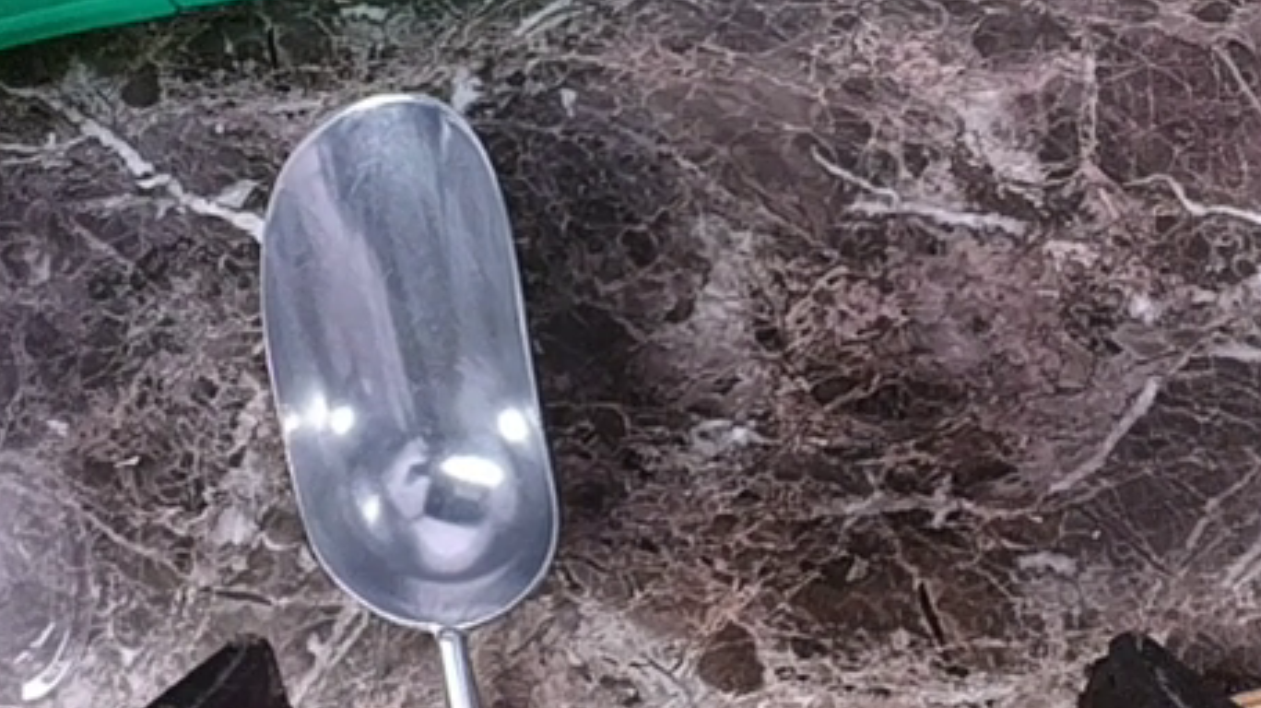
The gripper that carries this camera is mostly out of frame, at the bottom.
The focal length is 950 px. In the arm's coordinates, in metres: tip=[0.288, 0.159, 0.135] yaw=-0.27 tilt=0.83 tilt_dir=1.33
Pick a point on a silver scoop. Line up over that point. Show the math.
Silver scoop: at (394, 319)
Spot straight below the gripper: (705, 639)
Offset right in the image ~ -0.064 m
Offset up in the image ~ 0.066 m
Image right, in the arm's axes = (cos(yaw), sin(yaw)) = (cos(-0.27), sin(-0.27)) = (0.964, -0.267)
Image up, in the arm's axes = (-sin(yaw), cos(yaw)) = (0.267, 0.964)
Move = offset right * image right + offset up * image up = -0.064 * (0.964, -0.267) + 0.066 * (0.267, 0.964) = (-0.044, 0.081) m
Target = tip + move = (0.288, 0.159) + (-0.044, 0.081) = (0.244, 0.240) m
Length of the move = sqrt((-0.044)**2 + 0.081**2) = 0.092 m
Already lined up (within 0.02 m)? 0.092 >= 0.02, so no
